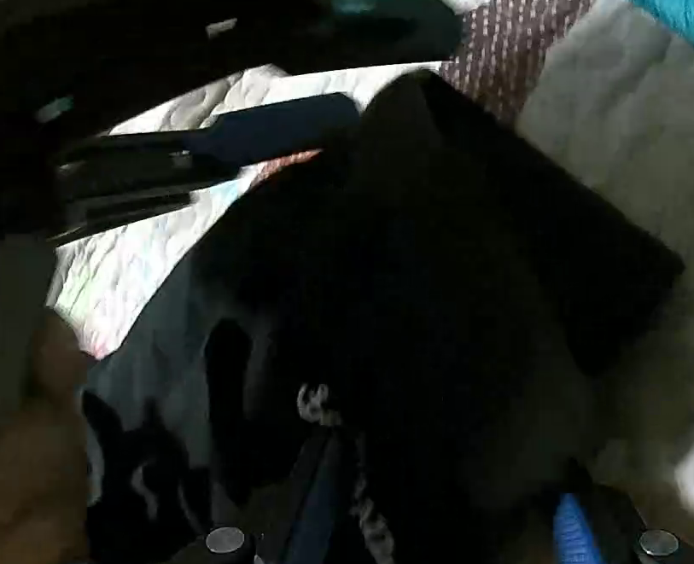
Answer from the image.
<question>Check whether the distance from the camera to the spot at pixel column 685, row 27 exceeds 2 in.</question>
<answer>Yes.</answer>
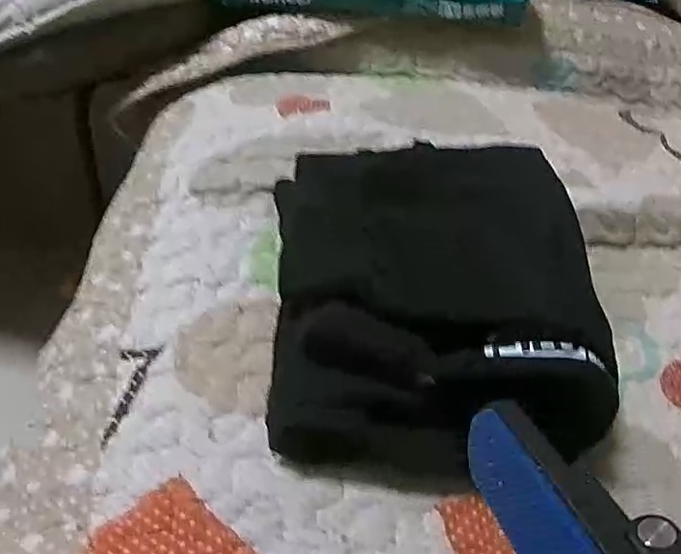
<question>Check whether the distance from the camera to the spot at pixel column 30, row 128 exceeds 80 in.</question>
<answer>No.</answer>
